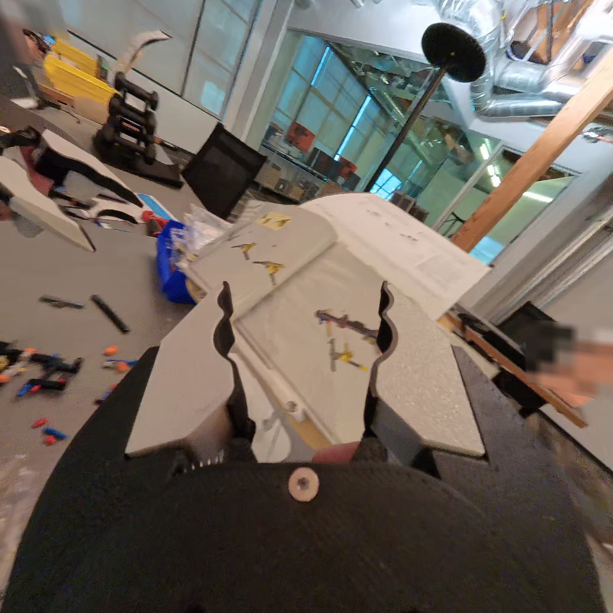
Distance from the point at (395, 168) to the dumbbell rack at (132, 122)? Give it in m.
Somewhere around 4.403 meters.
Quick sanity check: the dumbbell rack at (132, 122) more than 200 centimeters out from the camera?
No
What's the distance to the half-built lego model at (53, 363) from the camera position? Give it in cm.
I'd estimate 34.9 centimeters.
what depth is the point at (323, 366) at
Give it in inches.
Looks like 12.0 inches.
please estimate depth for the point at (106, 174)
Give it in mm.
About 295 millimeters from the camera.
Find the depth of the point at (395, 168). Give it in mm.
It's about 4443 millimeters away.
